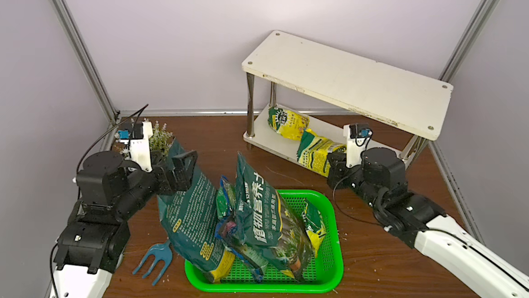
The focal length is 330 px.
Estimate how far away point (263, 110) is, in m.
1.168
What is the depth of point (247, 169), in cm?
75.2
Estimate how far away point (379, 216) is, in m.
0.586
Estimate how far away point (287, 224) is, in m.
0.764
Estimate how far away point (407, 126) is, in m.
0.724
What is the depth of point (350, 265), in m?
0.870
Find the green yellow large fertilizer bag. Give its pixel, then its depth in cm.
(265, 219), 72.6 cm
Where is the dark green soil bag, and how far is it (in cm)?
(190, 216), 72.6 cm
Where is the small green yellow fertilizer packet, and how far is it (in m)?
(314, 220), 0.849 m
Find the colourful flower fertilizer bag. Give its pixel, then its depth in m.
(226, 203), 0.782 m
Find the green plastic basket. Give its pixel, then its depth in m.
(238, 276), 0.854 m
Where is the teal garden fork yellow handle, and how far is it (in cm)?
(157, 251), 89.0 cm
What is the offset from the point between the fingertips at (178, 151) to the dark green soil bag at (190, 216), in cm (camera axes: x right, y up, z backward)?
2.0, -14.2, -3.7
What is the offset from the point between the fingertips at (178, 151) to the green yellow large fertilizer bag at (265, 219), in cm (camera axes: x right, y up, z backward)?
18.4, -14.9, -3.7
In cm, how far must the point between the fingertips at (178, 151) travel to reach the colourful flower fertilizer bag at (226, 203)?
18.3
